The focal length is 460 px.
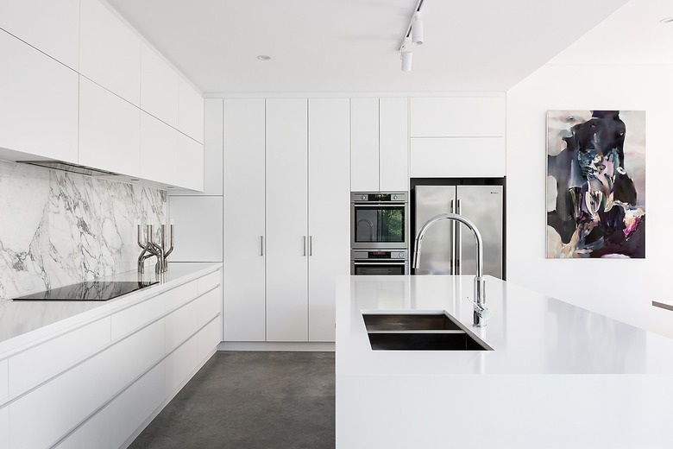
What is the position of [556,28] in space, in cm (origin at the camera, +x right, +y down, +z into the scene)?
(144, -128, 300)

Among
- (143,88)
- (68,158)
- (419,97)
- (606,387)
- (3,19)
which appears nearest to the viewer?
(606,387)

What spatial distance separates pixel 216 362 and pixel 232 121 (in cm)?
230

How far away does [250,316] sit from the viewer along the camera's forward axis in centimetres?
451

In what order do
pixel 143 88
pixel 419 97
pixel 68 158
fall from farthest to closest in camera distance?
pixel 419 97 > pixel 143 88 > pixel 68 158

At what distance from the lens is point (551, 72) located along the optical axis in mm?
4574

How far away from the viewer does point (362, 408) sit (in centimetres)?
119

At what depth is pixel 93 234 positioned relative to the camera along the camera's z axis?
3.17 metres

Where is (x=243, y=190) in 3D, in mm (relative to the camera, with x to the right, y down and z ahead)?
(-914, -336, 4512)

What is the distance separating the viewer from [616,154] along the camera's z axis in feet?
14.9

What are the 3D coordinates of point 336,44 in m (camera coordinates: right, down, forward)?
(0.00, -1.28, 3.27)

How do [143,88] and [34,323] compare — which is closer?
[34,323]

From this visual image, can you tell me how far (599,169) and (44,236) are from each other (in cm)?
472

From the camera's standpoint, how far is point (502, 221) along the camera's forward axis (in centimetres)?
450

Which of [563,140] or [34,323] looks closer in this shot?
[34,323]

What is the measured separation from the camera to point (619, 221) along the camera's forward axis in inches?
178

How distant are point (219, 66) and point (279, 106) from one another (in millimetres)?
871

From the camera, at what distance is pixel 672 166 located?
177 inches

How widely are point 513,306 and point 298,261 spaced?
8.58ft

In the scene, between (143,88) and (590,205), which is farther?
(590,205)

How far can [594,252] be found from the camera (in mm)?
4547

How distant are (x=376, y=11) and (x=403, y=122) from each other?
1808 millimetres

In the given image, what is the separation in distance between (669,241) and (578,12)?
2.93 meters
